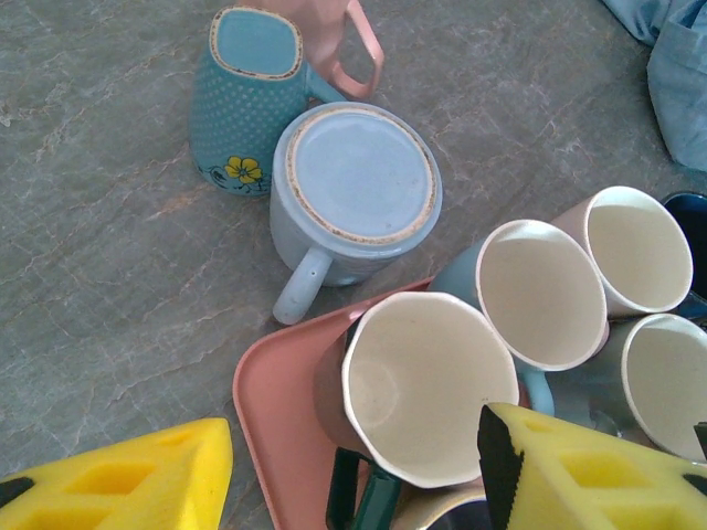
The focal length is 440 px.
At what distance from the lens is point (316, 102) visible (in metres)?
0.272

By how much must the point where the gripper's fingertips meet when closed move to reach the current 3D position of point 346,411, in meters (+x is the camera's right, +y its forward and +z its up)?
(-0.002, 0.082, -0.024)

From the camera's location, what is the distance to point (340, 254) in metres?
0.236

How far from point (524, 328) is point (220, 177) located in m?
0.218

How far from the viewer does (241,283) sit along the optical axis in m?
0.297

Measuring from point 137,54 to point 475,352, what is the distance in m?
0.327

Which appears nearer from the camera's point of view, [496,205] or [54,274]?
[54,274]

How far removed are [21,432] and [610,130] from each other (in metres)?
0.553

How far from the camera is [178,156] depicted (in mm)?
314

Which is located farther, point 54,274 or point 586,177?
point 586,177

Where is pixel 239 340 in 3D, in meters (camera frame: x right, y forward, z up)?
(-0.071, 0.284, -0.049)

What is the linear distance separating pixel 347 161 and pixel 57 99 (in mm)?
218

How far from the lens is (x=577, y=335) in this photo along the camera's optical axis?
238 mm

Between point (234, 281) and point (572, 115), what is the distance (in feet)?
1.242

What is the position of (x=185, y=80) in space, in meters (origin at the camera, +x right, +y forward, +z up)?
(-0.127, 0.335, 0.144)

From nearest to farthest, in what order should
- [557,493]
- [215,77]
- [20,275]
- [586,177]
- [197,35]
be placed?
[557,493] < [215,77] < [20,275] < [197,35] < [586,177]

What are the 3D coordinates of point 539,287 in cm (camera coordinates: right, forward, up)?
(11.5, 26.0, -1.3)

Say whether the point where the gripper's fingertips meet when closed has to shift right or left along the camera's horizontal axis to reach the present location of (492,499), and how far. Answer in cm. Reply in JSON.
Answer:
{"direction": "right", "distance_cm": 2.7}

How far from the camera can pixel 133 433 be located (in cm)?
25.2

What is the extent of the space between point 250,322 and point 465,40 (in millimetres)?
354

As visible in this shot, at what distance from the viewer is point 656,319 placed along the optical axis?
249 millimetres

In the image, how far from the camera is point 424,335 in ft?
0.711

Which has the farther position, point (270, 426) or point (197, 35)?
point (197, 35)

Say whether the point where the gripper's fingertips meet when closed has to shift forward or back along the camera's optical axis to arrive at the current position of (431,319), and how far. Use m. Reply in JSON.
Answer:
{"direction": "forward", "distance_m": 0.116}

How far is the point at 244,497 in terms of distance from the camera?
0.839 ft

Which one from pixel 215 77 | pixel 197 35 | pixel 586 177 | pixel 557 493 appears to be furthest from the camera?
pixel 586 177

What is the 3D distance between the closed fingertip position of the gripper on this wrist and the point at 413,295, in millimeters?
113
